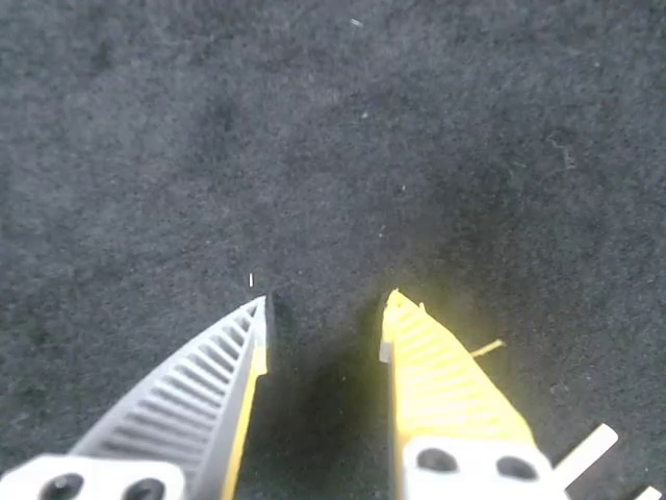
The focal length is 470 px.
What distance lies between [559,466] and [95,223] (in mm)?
152

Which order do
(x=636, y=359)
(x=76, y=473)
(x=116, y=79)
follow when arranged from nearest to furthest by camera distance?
1. (x=76, y=473)
2. (x=116, y=79)
3. (x=636, y=359)

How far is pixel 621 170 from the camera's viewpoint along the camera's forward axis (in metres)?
0.127

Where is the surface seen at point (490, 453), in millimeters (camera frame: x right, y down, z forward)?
(26, 33, 74)

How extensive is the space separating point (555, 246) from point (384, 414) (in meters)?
0.067

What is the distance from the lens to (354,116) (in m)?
0.115

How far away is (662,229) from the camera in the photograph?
133mm

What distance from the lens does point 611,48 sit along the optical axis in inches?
4.67

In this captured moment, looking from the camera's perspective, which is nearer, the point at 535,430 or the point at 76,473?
the point at 76,473

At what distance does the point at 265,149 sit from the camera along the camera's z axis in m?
0.114

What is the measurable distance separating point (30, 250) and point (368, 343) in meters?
0.088

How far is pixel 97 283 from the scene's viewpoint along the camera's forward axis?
117mm

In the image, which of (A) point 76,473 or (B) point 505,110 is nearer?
(A) point 76,473

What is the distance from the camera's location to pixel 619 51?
11.9 centimetres

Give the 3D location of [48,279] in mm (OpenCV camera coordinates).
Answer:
(-67, 9, 116)

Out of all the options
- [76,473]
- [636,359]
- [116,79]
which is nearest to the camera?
[76,473]

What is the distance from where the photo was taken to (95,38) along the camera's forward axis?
10.4 centimetres

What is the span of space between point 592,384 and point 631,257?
0.130 feet

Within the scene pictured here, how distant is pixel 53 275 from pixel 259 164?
0.057 metres

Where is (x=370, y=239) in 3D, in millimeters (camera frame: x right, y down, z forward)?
(13, -1, 123)

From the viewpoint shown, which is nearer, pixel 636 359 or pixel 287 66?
pixel 287 66

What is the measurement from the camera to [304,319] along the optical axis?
0.126 meters

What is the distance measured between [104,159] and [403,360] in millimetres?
81
